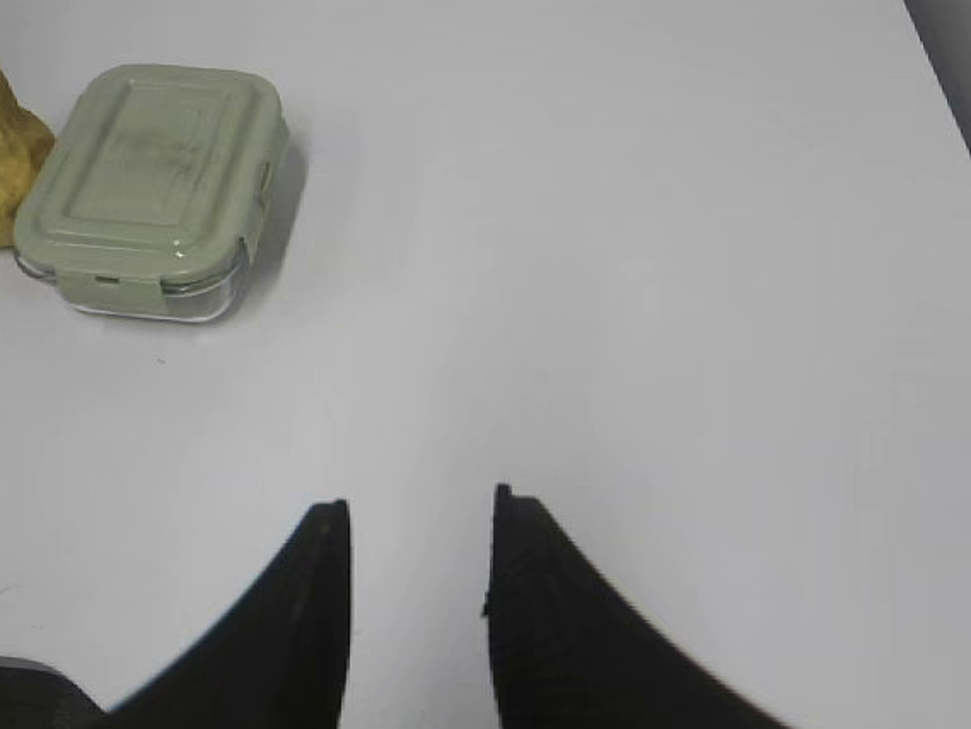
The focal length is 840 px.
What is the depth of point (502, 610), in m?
0.110
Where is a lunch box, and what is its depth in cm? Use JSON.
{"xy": [152, 186], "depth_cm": 38.2}
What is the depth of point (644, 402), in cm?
39.2
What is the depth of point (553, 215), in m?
0.457
